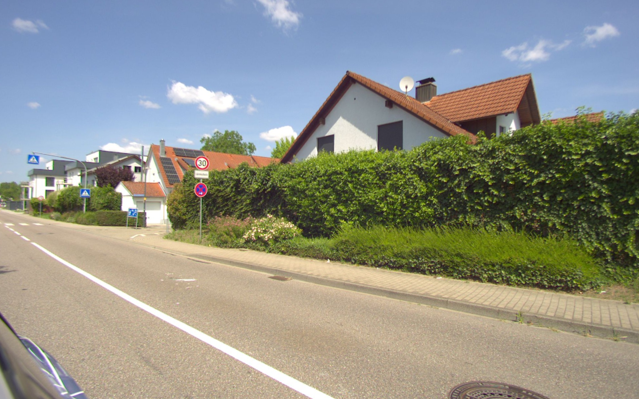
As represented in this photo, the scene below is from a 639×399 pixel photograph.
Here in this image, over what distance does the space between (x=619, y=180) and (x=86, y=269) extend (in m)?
11.5

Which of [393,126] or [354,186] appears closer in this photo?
[354,186]

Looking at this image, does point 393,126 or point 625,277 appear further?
point 393,126

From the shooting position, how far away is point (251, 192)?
44.2 ft

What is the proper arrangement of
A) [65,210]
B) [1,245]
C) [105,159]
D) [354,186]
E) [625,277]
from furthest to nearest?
[105,159] > [65,210] > [1,245] > [354,186] > [625,277]

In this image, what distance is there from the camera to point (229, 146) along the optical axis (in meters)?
73.0

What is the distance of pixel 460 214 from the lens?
26.4 ft

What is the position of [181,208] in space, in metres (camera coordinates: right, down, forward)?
(-7.44, 0.47, 17.96)

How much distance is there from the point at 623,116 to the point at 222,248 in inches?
462

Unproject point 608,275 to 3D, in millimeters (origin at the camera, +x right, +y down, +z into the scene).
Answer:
(5118, 1301, 6004)

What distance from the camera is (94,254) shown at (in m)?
11.2

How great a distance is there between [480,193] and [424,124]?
6.88 m

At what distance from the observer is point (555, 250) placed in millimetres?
6245

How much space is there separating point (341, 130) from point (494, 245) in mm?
11743

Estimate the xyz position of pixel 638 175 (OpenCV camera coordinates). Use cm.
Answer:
(559, -41, 593)

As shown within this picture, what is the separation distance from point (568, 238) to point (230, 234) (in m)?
10.2

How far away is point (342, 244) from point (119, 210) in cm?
2712

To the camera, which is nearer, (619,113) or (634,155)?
(634,155)

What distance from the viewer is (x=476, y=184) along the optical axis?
7748mm

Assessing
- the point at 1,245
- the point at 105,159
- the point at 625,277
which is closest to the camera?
the point at 625,277

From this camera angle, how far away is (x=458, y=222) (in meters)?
8.10

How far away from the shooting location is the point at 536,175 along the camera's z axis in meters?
6.98

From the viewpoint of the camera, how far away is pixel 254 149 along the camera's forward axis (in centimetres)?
7874
